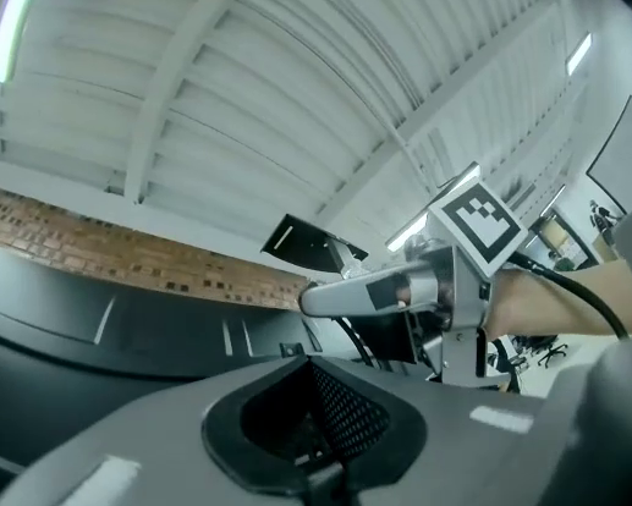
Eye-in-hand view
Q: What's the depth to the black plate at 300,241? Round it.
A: about 38 centimeters
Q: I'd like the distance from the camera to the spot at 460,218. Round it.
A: about 11 centimeters
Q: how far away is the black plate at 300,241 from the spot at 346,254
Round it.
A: about 10 centimeters
